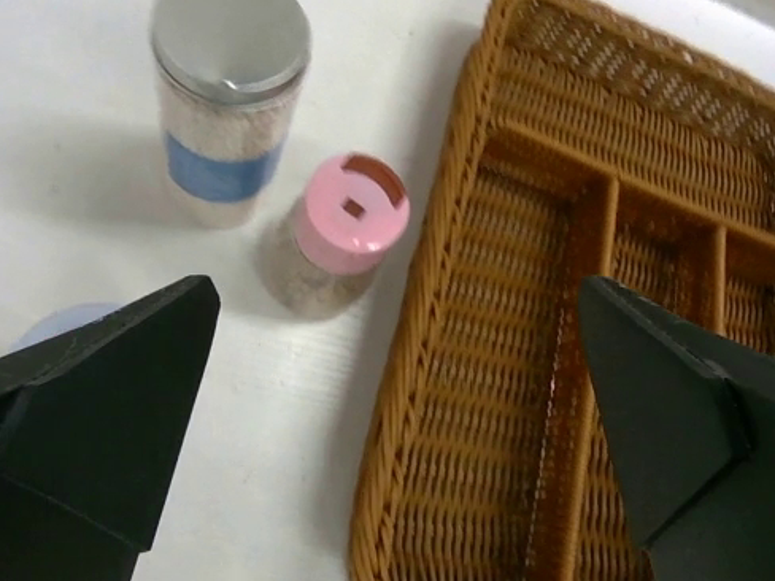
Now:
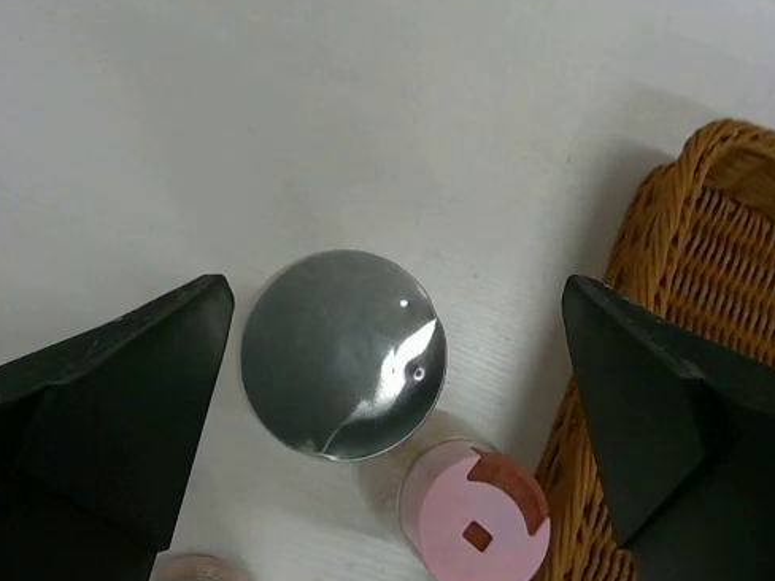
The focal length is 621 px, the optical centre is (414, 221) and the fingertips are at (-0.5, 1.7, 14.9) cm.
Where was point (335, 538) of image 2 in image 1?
[244, 320]
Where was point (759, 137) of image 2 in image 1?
out of view
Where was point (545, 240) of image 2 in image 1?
[398, 94]
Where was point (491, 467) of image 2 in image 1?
[359, 161]
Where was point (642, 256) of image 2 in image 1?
[466, 82]
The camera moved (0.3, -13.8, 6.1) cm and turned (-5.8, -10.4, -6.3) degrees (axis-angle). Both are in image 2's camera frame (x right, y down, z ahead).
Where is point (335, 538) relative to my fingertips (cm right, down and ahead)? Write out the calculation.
In image 1: (244, 320)
Lens distortion: small
Without the rotation = (244, 320) rotated by (5.8, 10.4, 6.3) degrees = (356, 242)
Shift in y = 242 - 538 = -296 px
Pixels from centre = 242 - 221 = 21 px
Depth = (focal length * move down - pixels from centre * move ahead) / shift = (621 * (-13.8) - 21 * 6.1) / (-296) = (-8569.8 - 128.1) / (-296) = -8697.9 / (-296) = 29.4 cm
Right of the camera ≈ -3.7 cm
Down from the camera ≈ 15.2 cm
Offset = (right, down, depth) - fingertips = (-3.7, 15.2, 29.4) - (-0.5, 1.7, 14.9) = (-3.2, 13.5, 14.5) cm
Between the fingers? no
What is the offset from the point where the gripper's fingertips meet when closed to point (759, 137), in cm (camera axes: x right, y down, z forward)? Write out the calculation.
In image 1: out of view, so can't triangulate
Depth ≈ 31.7 cm
Right of the camera ≈ 17.8 cm
Down from the camera ≈ -4.3 cm
Offset = (right, down, depth) - fingertips = (17.8, -4.3, 31.7) - (-0.5, 1.7, 14.9) = (18.3, -6.0, 16.8) cm
Between the fingers? no
